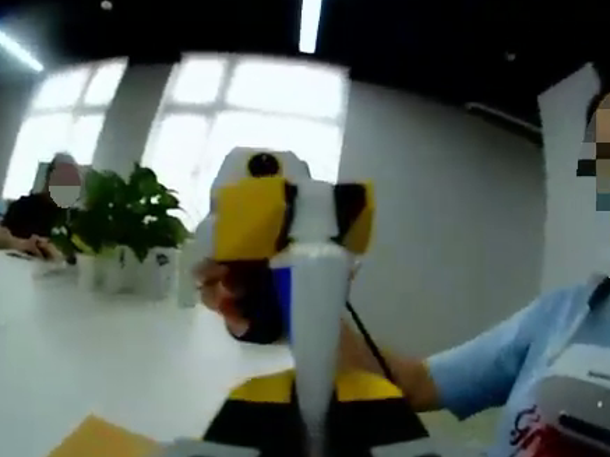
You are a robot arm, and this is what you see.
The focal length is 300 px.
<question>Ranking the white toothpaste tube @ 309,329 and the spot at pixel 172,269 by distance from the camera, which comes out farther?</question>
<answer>the spot at pixel 172,269</answer>
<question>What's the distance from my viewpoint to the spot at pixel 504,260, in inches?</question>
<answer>92.6in or so.</answer>
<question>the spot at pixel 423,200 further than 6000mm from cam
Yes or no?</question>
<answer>No.</answer>
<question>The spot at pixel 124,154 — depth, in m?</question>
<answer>Somewhere near 2.311m.</answer>
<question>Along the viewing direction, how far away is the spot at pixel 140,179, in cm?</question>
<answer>I'd estimate 71.8cm.</answer>
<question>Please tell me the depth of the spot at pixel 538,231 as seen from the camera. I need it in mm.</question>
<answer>That's 2383mm.</answer>
